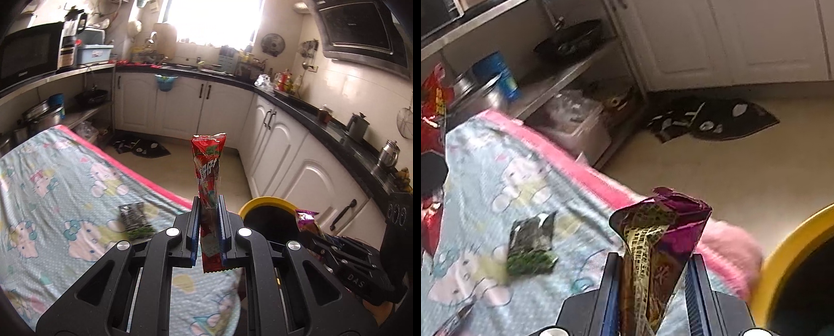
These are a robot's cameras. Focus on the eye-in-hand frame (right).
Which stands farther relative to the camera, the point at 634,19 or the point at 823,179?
the point at 634,19

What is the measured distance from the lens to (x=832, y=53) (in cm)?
119.0

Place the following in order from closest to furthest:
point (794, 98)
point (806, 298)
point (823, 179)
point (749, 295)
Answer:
point (749, 295) < point (806, 298) < point (823, 179) < point (794, 98)

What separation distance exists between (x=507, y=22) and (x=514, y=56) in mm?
166

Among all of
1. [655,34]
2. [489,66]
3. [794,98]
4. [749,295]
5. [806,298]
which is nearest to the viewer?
[749,295]

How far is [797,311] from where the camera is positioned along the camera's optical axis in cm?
30.4

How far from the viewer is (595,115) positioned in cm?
141.1

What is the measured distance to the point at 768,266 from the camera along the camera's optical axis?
0.938 ft

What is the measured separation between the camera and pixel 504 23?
5.076ft

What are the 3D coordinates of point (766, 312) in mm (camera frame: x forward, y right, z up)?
(259, 104, -111)

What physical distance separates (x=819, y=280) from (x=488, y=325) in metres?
0.304

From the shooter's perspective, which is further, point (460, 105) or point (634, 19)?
point (634, 19)

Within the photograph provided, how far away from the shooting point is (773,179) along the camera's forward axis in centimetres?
112.9

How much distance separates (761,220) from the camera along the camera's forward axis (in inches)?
40.28

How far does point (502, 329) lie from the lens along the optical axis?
287mm

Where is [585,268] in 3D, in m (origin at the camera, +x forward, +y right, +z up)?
(0.310, -0.036, -0.084)

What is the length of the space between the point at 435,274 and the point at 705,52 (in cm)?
135.9

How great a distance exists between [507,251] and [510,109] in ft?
3.333

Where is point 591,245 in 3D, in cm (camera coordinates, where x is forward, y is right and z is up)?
(33.2, -3.3, -6.9)

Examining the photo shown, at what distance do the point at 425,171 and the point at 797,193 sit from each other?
3.495 feet

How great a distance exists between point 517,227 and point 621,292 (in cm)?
28.9

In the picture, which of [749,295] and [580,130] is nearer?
[749,295]

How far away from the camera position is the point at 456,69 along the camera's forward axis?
1.380 meters
